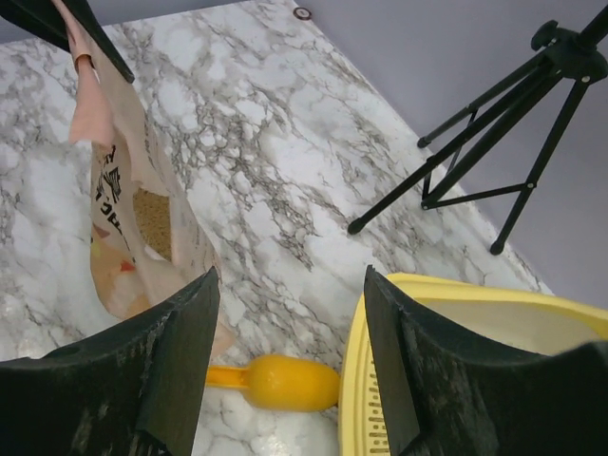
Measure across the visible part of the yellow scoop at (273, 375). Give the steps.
Actual span ≈ 5.7 cm
Endpoints: (269, 409), (276, 354)
Apparent span = √((276 - 269)² + (409 - 354)²) = 55 px
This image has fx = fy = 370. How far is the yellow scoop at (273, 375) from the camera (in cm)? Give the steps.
Distance = focal length × actual span / apparent span = 370 × 5.7 / 55 = 38.3 cm
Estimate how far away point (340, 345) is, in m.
0.472
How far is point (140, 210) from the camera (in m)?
0.249
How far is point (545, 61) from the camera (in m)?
0.352
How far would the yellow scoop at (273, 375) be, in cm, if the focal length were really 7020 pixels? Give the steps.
Distance = focal length × actual span / apparent span = 7020 × 5.7 / 55 = 727.5 cm
